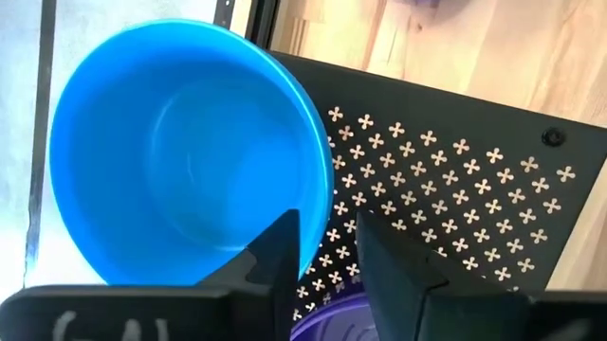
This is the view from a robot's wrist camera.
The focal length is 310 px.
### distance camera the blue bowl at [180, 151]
16.4 centimetres

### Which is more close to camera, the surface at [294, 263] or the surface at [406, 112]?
the surface at [294, 263]

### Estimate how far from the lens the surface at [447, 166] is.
15.5 centimetres

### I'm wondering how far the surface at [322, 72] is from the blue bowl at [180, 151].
8.7 centimetres

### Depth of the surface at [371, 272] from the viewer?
8.9 centimetres

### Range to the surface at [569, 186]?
14.4 centimetres

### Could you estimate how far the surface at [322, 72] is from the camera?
16.2 centimetres

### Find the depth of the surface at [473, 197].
15.4 centimetres

